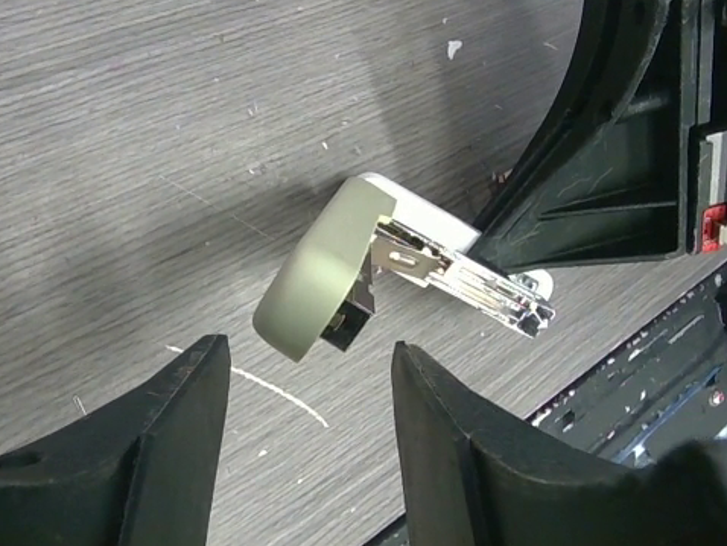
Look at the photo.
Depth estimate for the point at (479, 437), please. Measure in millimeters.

86 mm

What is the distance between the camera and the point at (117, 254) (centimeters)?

20.3 cm

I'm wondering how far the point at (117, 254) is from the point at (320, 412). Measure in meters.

0.107 m

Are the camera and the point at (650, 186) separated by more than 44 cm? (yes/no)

no

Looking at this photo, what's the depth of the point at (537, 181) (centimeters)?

23.5 cm

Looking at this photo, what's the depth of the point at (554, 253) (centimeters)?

25.1 cm

